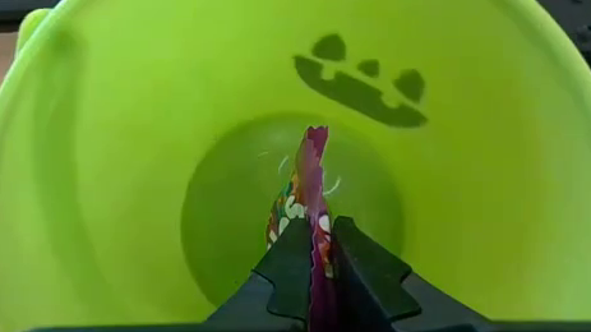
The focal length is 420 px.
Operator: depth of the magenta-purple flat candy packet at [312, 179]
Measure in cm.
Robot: 10.9 centimeters.
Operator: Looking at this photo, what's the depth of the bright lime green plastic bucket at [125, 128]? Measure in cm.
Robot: 13.2 centimeters.
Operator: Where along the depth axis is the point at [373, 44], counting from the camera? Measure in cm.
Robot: 13.8 centimeters.
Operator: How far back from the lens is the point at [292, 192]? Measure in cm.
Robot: 11.7 centimeters.
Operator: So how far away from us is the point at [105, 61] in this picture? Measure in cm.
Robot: 11.1 centimeters.
